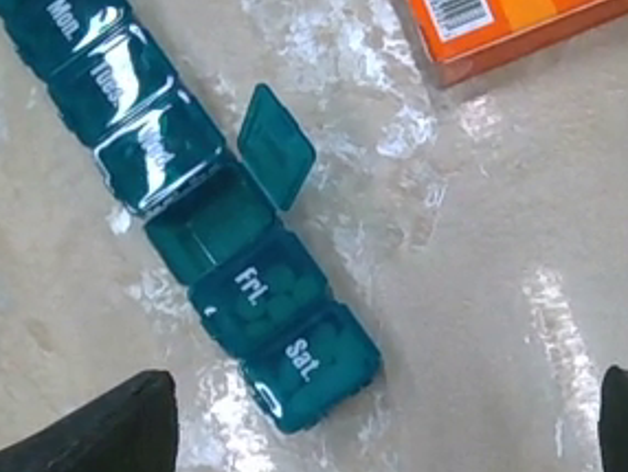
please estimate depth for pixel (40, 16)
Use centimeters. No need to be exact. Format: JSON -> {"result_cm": 30}
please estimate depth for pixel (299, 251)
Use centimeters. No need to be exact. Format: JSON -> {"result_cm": 28}
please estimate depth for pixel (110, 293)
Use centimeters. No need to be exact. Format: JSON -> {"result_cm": 31}
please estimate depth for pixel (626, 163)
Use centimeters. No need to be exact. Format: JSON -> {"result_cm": 28}
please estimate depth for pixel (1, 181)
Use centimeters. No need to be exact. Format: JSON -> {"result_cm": 32}
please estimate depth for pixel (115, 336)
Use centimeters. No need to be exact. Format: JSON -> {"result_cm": 31}
